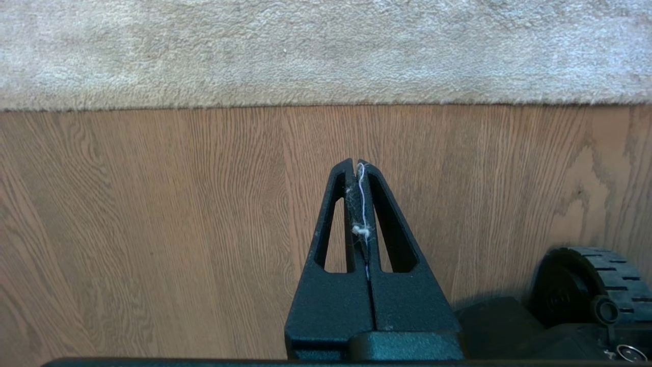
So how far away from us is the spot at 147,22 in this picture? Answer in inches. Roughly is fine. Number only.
15
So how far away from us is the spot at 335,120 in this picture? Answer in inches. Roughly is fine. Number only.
17
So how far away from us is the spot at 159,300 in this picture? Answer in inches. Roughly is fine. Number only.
23
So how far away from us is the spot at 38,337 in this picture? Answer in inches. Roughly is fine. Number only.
26
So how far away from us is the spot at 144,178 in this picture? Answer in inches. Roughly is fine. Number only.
19
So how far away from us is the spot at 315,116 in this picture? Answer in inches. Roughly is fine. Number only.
17
